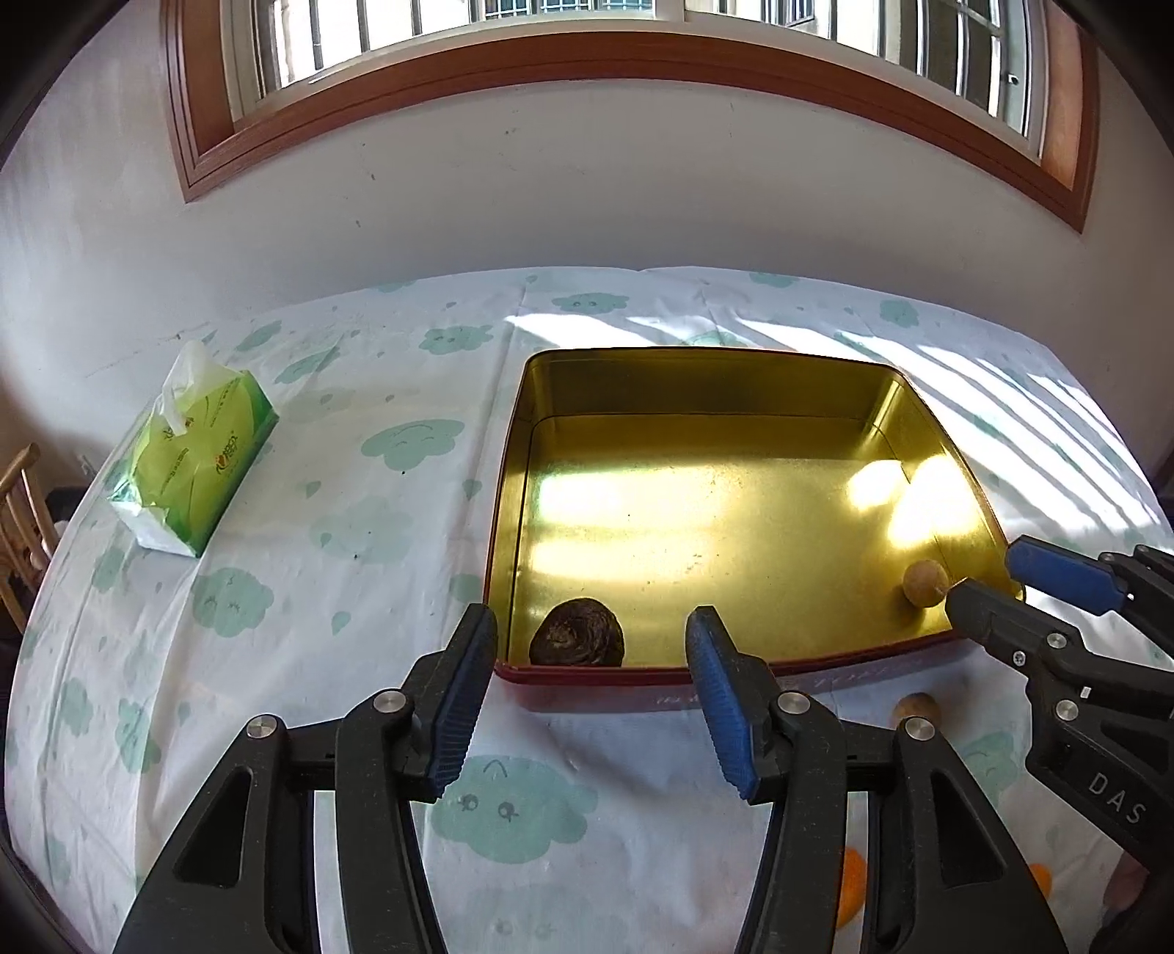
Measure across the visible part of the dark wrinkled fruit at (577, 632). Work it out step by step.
Physical span ≈ 3.3 cm
Opposite edges: (536, 632), (622, 632)
Span in pixels = 622 − 536 = 86 px
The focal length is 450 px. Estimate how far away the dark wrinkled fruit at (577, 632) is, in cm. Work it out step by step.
Distance = focal length × physical span / span in pixels = 450 × 3.3 / 86 = 17.3 cm
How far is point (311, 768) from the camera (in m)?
0.061
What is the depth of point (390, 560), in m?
0.215
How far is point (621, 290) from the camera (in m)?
0.397
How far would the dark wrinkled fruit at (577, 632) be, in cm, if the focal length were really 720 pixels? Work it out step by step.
Distance = focal length × physical span / span in pixels = 720 × 3.3 / 86 = 27.6 cm
